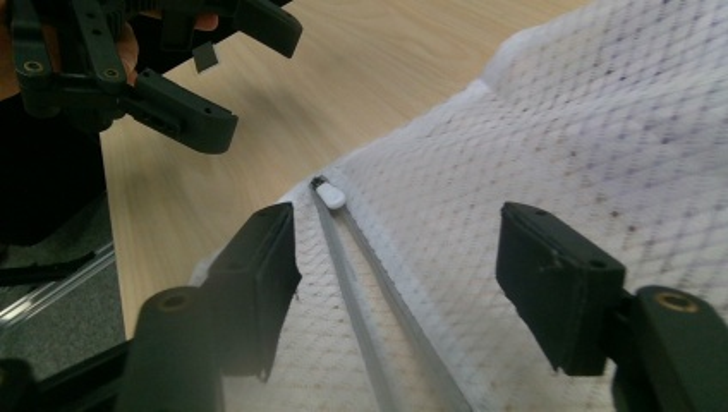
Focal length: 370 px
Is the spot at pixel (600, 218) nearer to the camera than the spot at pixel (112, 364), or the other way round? spot at pixel (112, 364)
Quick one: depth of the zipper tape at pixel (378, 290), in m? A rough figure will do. 0.17
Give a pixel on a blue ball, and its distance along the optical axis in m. Not found
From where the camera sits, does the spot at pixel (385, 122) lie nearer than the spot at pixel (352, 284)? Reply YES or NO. NO
